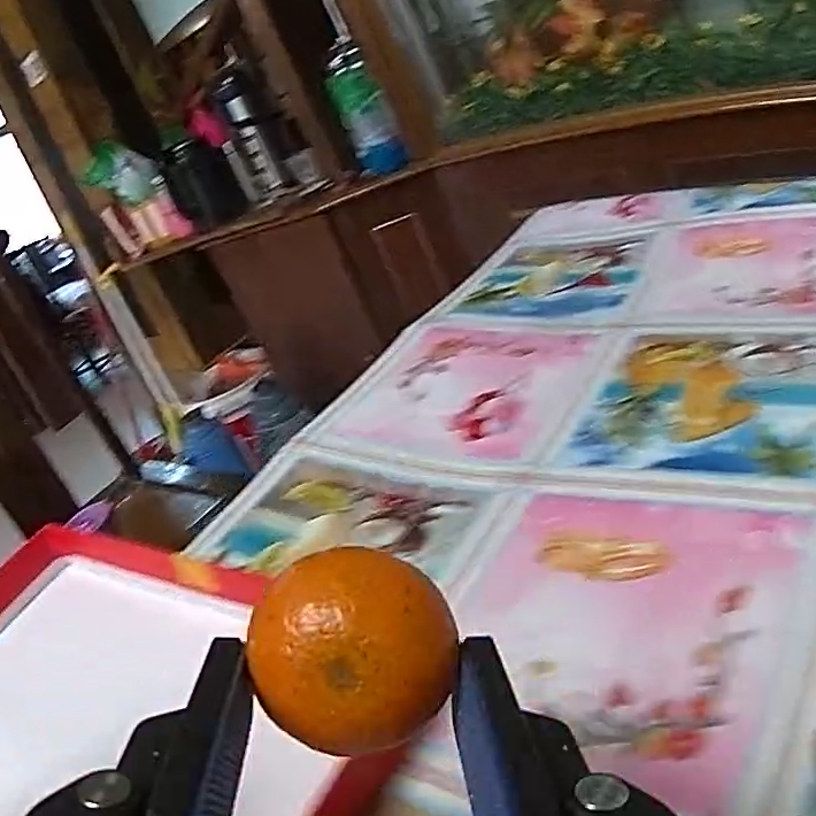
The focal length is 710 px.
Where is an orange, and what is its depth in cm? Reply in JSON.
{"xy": [352, 639], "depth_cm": 10.4}
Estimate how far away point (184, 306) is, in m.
2.045
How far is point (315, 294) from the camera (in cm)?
154.2
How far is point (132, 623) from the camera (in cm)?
31.9
